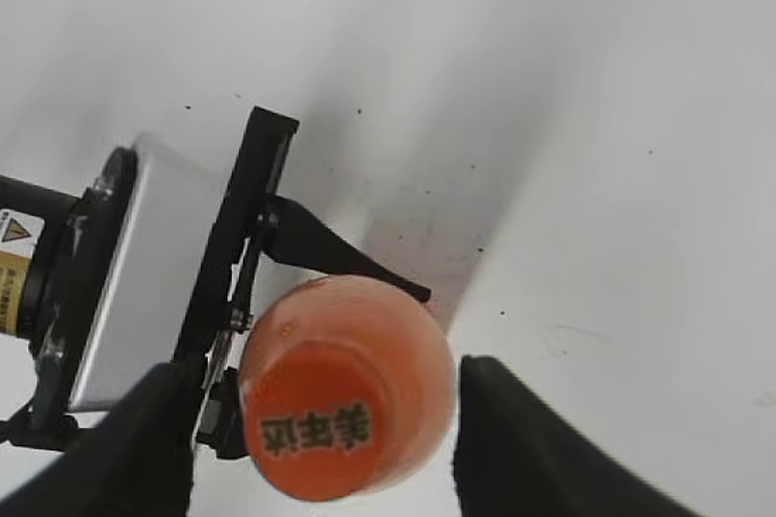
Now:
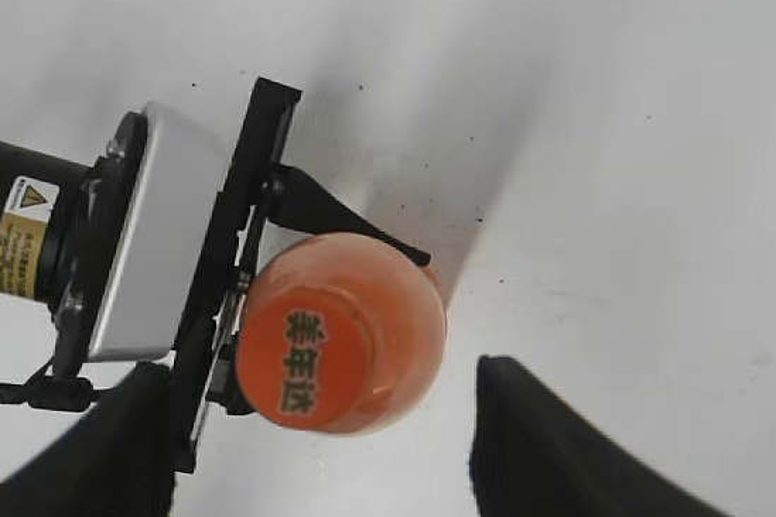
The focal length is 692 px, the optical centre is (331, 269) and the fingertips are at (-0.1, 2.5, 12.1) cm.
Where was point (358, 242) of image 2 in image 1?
[364, 288]
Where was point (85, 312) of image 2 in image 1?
[66, 360]
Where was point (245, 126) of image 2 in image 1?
[240, 155]
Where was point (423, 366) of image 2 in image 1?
[436, 419]
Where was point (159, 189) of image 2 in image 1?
[148, 230]
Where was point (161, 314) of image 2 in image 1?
[154, 347]
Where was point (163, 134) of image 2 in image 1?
[153, 172]
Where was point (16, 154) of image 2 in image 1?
out of view
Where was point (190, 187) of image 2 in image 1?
[180, 227]
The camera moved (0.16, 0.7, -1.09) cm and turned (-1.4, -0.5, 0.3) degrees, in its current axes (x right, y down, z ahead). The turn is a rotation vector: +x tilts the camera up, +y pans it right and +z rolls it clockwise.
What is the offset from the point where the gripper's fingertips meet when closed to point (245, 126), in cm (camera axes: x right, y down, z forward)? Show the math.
Same point in image 1: (240, 155)
Lens distortion: small
Corrected for the turn = (240, 155) rotated by (1.4, 0.5, -0.3) degrees = (245, 138)
Disparity in y = 138 − 126 = 12 px
Pixels from centre = 138 − 269 = -131 px
Depth = (focal length × move down − pixels from centre × move ahead) / disparity = (692 × 0.7 − (-131) × (-1.09)) / 12 = (484.4 − 142.79) / 12 = 341.61 / 12 = 28.5 cm
Right of the camera = (x − centre x) × depth / focal length = (245 − 331) × 28.5 / 692 = -3.5 cm
Down from the camera = (y − centre y) × depth / focal length = (126 − 269) × 28.5 / 692 = -5.9 cm
From the fingertips = (right, down, depth) − fingertips = (-3.5, -5.9, 28.5) − (-0.1, 2.5, 12.1) = (-3.4, -8.4, 16.4) cm
Would the fingertips close on that exact spot? no
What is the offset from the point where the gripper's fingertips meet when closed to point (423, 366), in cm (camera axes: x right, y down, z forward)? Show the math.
Same point in image 1: (436, 419)
Lens distortion: small
Corrected for the turn = (436, 419) rotated by (1.4, 0.5, -0.3) degrees = (442, 401)
Disparity in y = 401 − 366 = 35 px
Pixels from centre = 401 − 269 = 132 px
Depth = (focal length × move down − pixels from centre × move ahead) / disparity = (692 × 0.7 − 132 × (-1.09)) / 35 = (484.4 − (-143.88)) / 35 = 628.28 / 35 = 18.0 cm
Right of the camera = (x − centre x) × depth / focal length = (423 − 331) × 18.0 / 692 = 2.4 cm
Down from the camera = (y − centre y) × depth / focal length = (366 − 269) × 18.0 / 692 = 2.5 cm
From the fingertips = (right, down, depth) − fingertips = (2.4, 2.5, 18.0) − (-0.1, 2.5, 12.1) = (2.5, 0.0, 5.9) cm
Would the fingertips close on that exact spot? no
